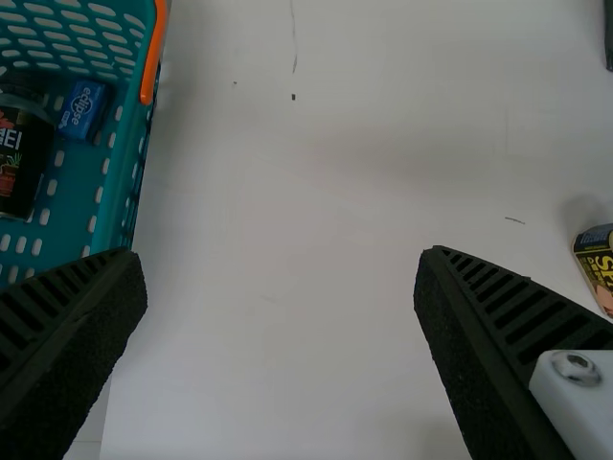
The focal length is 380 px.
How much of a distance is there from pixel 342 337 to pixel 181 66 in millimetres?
300

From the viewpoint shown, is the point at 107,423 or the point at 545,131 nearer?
the point at 107,423

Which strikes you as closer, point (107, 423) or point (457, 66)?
point (107, 423)

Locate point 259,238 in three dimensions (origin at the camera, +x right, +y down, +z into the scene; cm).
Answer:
(-4.4, 1.3, 34.5)

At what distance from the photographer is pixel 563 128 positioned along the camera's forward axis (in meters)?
0.409

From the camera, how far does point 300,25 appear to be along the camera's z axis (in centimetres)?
38.4

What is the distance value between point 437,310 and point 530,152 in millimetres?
378

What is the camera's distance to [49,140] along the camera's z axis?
1.425ft

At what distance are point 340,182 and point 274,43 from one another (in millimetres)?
158

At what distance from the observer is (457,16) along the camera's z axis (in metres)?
0.412

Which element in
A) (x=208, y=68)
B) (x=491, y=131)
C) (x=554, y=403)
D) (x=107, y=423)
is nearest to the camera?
(x=554, y=403)

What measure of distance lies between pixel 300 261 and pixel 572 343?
28.2 cm

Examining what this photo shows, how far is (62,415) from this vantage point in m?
0.075

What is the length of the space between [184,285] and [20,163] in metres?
0.242

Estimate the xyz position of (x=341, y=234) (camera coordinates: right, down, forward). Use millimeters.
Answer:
(33, 10, 356)

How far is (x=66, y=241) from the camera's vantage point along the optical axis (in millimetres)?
440

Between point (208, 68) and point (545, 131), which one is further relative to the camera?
point (545, 131)

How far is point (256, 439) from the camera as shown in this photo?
31.8cm

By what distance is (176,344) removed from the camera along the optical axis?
0.321 m

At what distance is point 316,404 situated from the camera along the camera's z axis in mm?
329

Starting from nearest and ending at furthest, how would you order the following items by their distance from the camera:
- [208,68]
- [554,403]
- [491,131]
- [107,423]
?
[554,403]
[107,423]
[208,68]
[491,131]

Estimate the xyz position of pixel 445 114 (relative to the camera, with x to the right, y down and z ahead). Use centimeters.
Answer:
(14.6, -11.5, 39.1)

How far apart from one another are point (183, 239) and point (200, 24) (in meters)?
0.215
